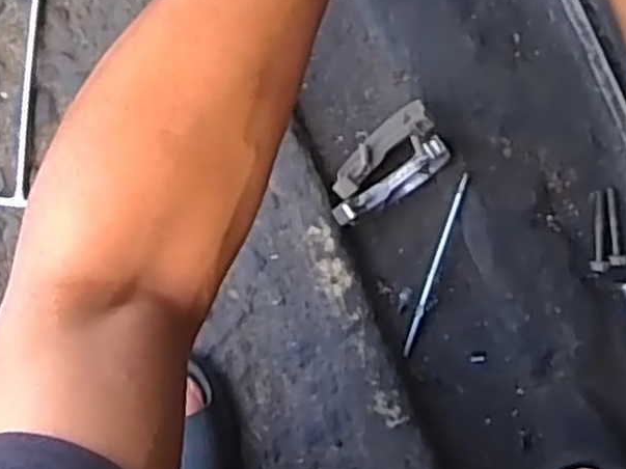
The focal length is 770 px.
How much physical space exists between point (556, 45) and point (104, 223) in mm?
577

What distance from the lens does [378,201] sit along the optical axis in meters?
0.73

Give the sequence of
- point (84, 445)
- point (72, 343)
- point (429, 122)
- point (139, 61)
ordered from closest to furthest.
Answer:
point (84, 445), point (72, 343), point (139, 61), point (429, 122)

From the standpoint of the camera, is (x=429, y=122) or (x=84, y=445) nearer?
(x=84, y=445)

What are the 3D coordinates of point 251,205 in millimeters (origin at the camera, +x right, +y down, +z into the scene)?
(-27, -13, 341)

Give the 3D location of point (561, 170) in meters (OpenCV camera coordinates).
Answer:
(0.235, -0.061, 0.738)

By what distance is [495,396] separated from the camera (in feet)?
2.44

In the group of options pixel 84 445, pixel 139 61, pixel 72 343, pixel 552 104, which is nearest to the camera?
pixel 84 445

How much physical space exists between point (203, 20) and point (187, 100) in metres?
0.04

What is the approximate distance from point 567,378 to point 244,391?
11.75 inches

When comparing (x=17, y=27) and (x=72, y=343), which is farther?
(x=17, y=27)

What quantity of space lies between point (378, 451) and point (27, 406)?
50.2 centimetres

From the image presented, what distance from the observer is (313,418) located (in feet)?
2.36

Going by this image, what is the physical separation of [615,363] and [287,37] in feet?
1.75

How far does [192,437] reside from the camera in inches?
26.46

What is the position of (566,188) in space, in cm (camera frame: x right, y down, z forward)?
(23.9, -4.4, 73.8)

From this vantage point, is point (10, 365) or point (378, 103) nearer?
point (10, 365)

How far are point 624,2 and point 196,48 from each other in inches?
8.73

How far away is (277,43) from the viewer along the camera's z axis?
0.33 m

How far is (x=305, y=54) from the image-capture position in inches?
13.66

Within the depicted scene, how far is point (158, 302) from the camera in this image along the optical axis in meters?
0.30

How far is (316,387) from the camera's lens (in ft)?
2.37

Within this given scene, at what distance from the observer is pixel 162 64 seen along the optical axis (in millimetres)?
304
